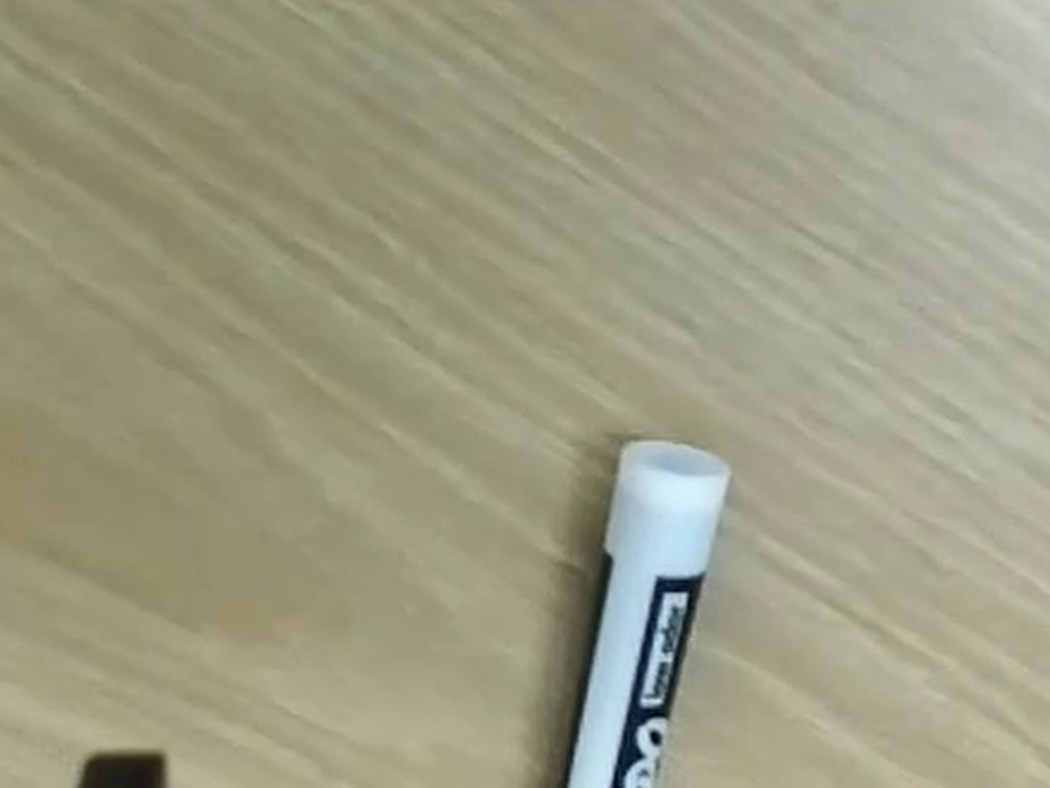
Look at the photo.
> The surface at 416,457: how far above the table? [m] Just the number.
0.000
